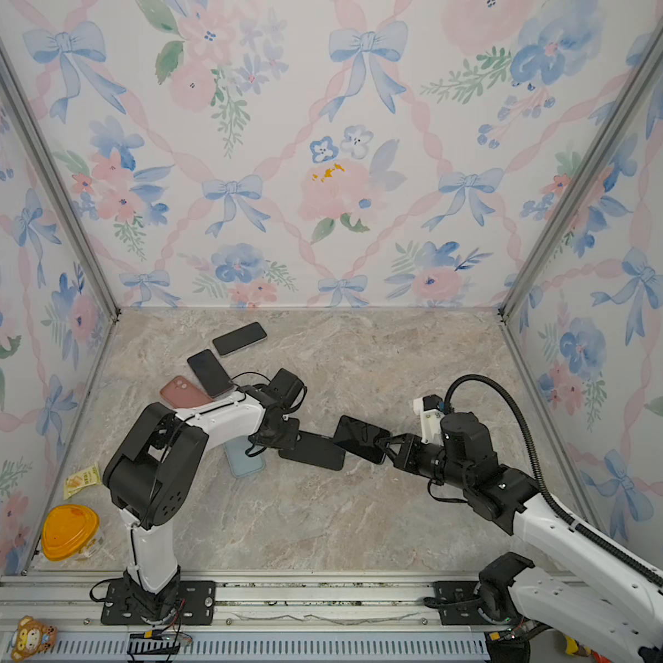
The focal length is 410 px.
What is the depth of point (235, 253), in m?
1.119
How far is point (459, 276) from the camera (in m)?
1.187
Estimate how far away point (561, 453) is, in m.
0.979
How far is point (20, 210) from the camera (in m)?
0.855
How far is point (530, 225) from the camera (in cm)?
105.0
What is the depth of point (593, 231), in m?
0.935
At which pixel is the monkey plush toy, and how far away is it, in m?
(32, 639), 0.693 m
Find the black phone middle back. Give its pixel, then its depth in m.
(214, 378), 1.086 m
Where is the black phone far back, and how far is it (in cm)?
(231, 342), 115.0 cm
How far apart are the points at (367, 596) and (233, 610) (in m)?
0.251
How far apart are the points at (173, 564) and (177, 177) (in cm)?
80.4
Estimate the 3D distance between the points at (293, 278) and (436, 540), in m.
0.747
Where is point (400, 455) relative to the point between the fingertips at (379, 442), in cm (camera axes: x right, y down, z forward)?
1.6, 0.2, -9.3
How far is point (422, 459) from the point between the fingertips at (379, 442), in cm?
11.8
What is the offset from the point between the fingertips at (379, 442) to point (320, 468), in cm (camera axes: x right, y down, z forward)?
-10.9, 8.1, 11.1
